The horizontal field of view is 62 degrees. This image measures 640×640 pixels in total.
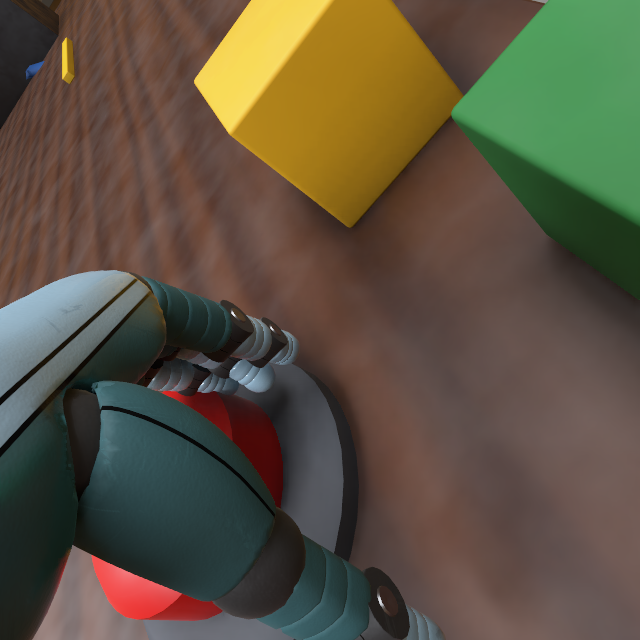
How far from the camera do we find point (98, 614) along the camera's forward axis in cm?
24.7

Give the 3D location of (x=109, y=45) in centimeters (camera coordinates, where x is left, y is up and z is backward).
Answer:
(32.9, 42.9, -82.5)

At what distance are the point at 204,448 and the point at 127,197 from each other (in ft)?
1.413

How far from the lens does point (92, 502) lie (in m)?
0.072

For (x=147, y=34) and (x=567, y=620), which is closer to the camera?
(x=567, y=620)

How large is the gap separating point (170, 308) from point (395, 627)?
0.083m

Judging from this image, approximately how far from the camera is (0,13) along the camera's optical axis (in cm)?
134.9

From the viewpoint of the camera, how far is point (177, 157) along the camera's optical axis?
0.417 metres

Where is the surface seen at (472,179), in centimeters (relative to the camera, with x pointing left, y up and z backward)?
(-5.6, 5.2, -19.4)

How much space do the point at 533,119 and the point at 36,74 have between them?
1.656 m

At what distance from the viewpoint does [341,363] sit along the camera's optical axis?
0.666ft

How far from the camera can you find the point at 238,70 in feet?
0.663

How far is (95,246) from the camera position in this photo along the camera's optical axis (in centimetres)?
47.2

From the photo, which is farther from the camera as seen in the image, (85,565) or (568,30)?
(85,565)

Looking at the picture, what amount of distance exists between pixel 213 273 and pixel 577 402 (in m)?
0.213

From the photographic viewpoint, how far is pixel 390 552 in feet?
0.517

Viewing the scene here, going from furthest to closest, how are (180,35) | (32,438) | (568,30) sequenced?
1. (180,35)
2. (568,30)
3. (32,438)

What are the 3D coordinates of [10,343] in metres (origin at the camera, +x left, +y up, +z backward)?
(0.044, -0.003, -0.074)

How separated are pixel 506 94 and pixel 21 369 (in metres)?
0.107

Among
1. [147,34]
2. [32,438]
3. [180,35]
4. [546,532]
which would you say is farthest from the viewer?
[147,34]

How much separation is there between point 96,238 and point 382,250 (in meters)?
0.354

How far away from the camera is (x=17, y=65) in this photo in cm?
142.6

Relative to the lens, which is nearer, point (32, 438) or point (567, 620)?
point (32, 438)
